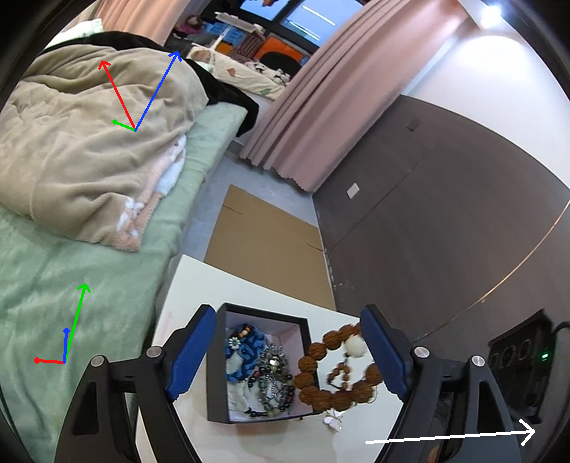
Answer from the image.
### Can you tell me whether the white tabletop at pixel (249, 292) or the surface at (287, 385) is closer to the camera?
the surface at (287, 385)

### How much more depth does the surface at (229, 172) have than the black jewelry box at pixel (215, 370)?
roughly 118.2 cm

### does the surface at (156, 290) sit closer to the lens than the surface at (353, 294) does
yes

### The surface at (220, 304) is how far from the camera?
roughly 26.1 cm

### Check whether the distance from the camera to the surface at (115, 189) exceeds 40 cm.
no

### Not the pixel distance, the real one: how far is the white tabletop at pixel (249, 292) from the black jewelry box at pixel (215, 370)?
roughly 14.0 cm

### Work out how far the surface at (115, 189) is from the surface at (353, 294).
roughly 102.8 cm

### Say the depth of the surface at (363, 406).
roughly 26.6 cm

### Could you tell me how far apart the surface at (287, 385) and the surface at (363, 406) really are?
roughly 15.7 cm

